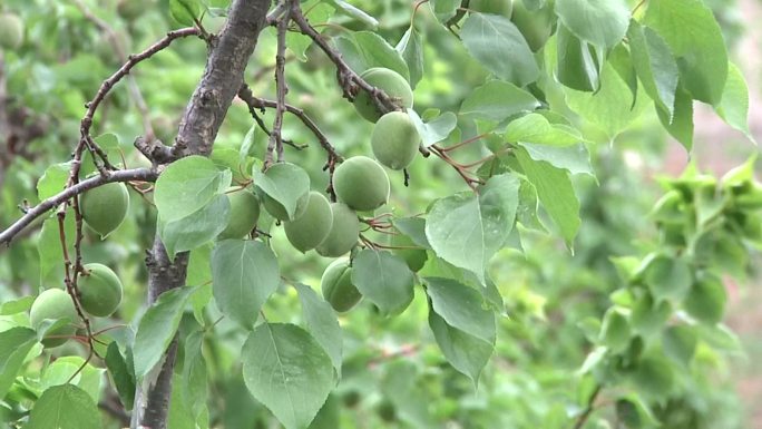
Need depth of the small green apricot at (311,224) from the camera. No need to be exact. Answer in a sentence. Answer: The estimated depth of the small green apricot at (311,224) from the camera is 1.2 m.
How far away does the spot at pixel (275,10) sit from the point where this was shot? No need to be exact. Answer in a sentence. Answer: The distance between the lens and the spot at pixel (275,10) is 1.3 m.
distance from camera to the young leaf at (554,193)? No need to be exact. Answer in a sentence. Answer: The young leaf at (554,193) appears at a camera distance of 1.2 m.
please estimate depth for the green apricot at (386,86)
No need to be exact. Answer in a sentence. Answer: From the look of it, the green apricot at (386,86) is 1.2 m from the camera.
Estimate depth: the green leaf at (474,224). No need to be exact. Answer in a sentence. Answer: The green leaf at (474,224) has a depth from the camera of 1.2 m.
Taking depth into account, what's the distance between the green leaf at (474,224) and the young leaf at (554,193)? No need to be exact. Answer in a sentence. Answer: The distance of the green leaf at (474,224) from the young leaf at (554,193) is about 0.1 m.
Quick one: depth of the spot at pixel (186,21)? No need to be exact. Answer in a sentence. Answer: The distance between the lens and the spot at pixel (186,21) is 1.3 m.
